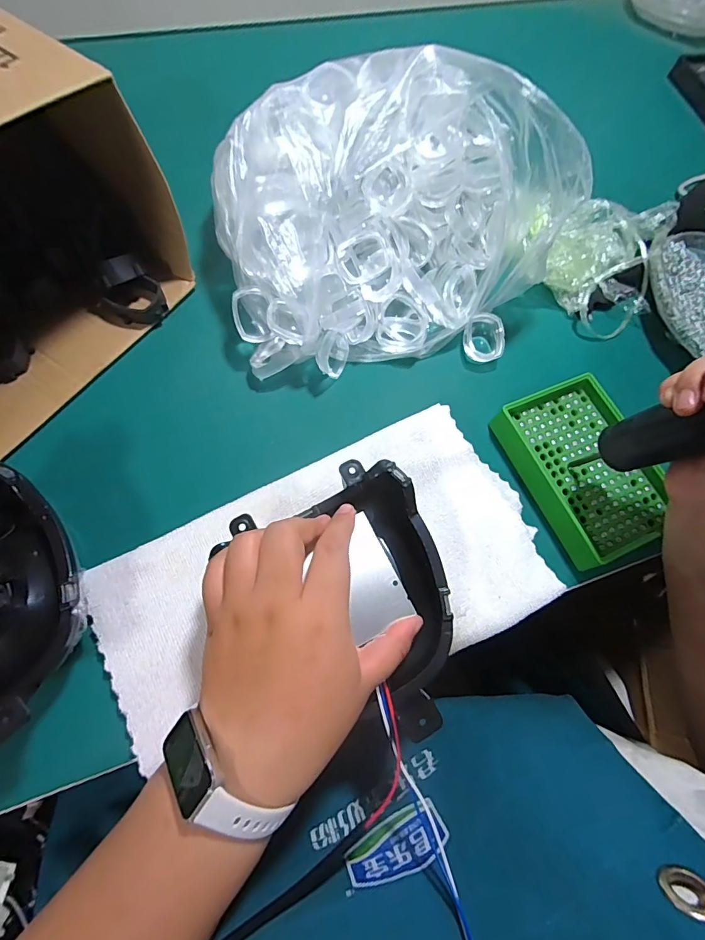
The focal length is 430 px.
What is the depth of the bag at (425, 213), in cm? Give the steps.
Endpoints: (211, 197), (591, 197)
Physical size ≈ 30.5 cm
Apparent size = 591 - 211 = 380 px
Distance = focal length * physical size / apparent size = 430 * 30.5 / 380 = 34.5 cm
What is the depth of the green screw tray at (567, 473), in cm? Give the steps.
Endpoints: (539, 392), (638, 550)
Physical size ≈ 14.8 cm
Apparent size = sqrt((638 - 539)^2 + (550 - 392)^2) = 186 px
Distance = focal length * physical size / apparent size = 430 * 14.8 / 186 = 34.2 cm
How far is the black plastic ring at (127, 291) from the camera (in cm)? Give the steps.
Endpoints: (129, 254), (129, 327)
Physical size ≈ 6.1 cm
Apparent size = 327 - 254 = 73 px
Distance = focal length * physical size / apparent size = 430 * 6.1 / 73 = 35.9 cm
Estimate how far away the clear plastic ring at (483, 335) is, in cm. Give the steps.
Endpoints: (483, 313), (483, 364)
Physical size ≈ 4.6 cm
Apparent size = 364 - 313 = 51 px
Distance = focal length * physical size / apparent size = 430 * 4.6 / 51 = 38.8 cm
